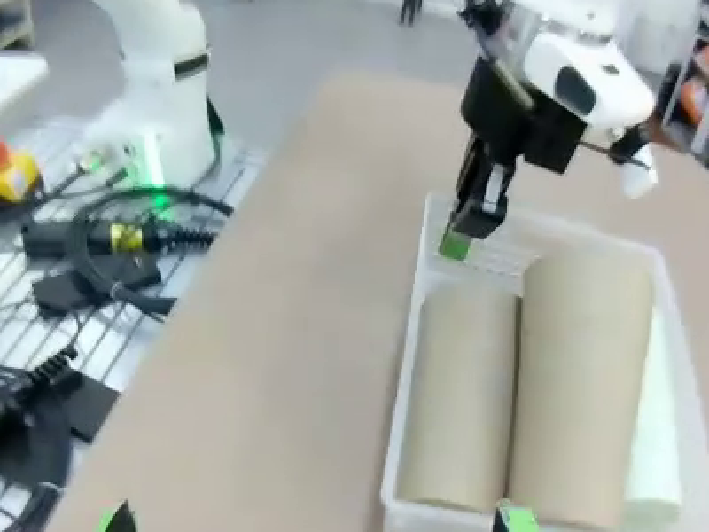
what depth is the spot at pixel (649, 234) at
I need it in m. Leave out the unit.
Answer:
0.689
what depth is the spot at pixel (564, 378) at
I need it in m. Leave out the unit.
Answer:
0.339
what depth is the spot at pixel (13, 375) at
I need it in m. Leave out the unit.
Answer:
0.580
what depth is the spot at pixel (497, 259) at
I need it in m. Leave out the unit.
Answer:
0.563
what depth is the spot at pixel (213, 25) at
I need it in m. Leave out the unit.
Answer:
3.311
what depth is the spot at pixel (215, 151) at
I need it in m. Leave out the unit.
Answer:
0.906
